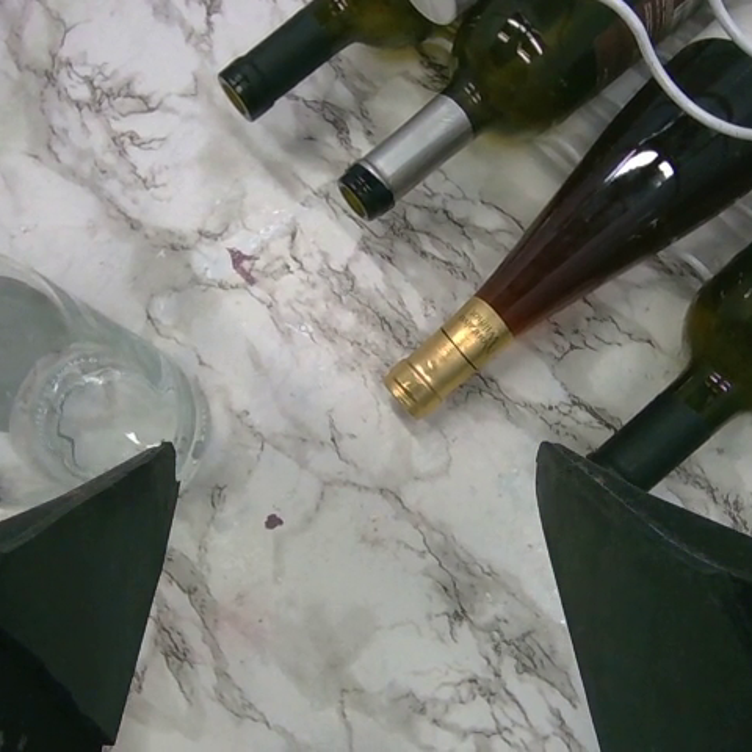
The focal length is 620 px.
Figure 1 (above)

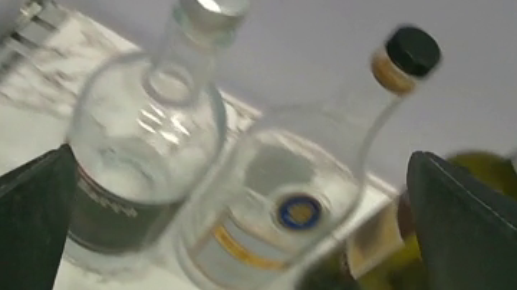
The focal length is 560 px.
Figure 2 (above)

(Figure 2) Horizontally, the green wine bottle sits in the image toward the right.
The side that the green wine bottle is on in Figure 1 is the right.
